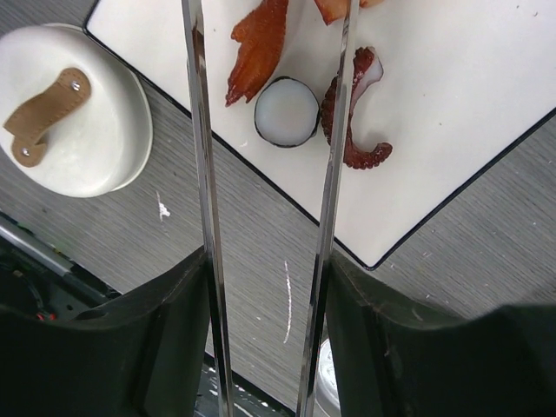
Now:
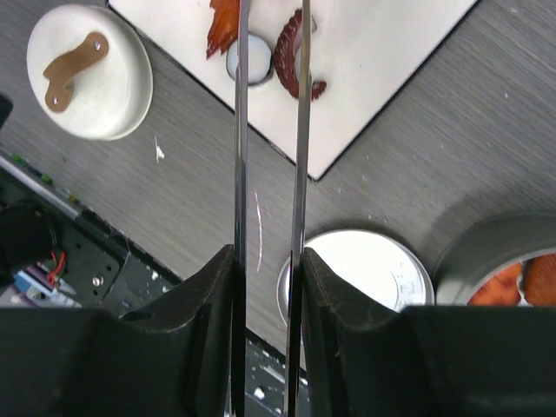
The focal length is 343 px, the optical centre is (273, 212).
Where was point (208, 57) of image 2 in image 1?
[229, 105]
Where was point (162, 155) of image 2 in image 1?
[166, 213]
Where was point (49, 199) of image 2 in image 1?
[31, 253]
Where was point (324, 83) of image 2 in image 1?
[389, 147]
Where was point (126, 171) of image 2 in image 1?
[122, 228]
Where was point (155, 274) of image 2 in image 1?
hidden
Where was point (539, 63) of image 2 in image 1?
out of view
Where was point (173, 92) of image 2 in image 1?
[179, 140]
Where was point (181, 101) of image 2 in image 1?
[190, 151]
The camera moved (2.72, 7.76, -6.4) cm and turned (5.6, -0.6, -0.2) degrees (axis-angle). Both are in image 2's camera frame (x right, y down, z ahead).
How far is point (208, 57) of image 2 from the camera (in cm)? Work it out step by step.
Same point in image 1: (229, 105)
Lens distortion: small
Corrected for the turn = (229, 105) rotated by (-5.6, 0.6, 0.2) degrees = (234, 141)
Disparity in y = 141 - 57 = 84 px
Pixels from centre = 141 - 212 = -71 px
Depth = (focal length * move down - pixels from centre * move ahead) / disparity = (343 * 7.76 - (-71) * (-6.4)) / 84 = (2661.68 - 454.4) / 84 = 2207.28 / 84 = 26.3 cm
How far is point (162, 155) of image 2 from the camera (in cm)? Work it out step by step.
Same point in image 1: (166, 213)
Lens distortion: small
Corrected for the turn = (166, 213) rotated by (-5.6, 0.6, 0.2) degrees = (169, 246)
Disparity in y = 246 - 155 = 91 px
Pixels from centre = 246 - 212 = 34 px
Depth = (focal length * move down - pixels from centre * move ahead) / disparity = (343 * 7.76 - 34 * (-6.4)) / 91 = (2661.68 - (-217.6)) / 91 = 2879.28 / 91 = 31.6 cm
